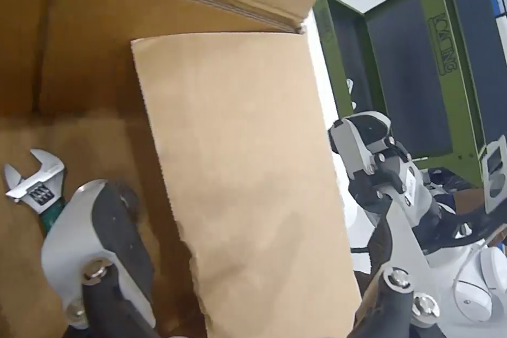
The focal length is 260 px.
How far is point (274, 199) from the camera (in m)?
0.170
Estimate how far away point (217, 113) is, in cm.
15.8
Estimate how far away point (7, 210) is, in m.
0.182
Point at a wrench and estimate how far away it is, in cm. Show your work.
Position in the image: (40, 191)
Edge pixels: (23, 201), (62, 162)
Apparent size = sqrt((62 - 23)**2 + (201 - 162)**2) = 55 px
Real size ~ 4.0 cm
Distance = focal length * real size / apparent size = 260 * 4.0 / 55 = 18.9 cm
